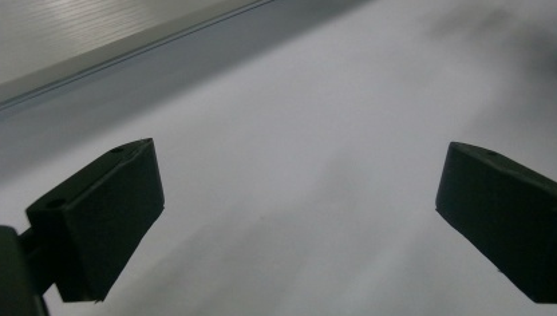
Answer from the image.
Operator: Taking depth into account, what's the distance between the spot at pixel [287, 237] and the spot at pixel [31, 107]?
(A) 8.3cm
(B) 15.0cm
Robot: (B)
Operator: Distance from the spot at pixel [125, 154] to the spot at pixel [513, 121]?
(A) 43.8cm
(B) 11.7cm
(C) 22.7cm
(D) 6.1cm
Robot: (C)
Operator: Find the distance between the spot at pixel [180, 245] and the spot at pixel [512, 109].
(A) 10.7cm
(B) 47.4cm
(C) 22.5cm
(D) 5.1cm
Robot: (C)
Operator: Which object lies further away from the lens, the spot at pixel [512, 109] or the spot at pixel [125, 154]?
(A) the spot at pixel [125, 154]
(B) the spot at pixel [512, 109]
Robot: (B)
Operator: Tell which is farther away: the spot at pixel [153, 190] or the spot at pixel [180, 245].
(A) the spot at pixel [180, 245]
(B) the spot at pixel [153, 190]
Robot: (A)
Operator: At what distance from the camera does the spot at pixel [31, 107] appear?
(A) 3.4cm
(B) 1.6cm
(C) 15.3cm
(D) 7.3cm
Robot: (C)
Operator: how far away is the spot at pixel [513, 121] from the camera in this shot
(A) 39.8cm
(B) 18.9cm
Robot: (B)
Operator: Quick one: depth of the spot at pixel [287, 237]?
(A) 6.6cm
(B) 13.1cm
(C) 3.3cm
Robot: (B)
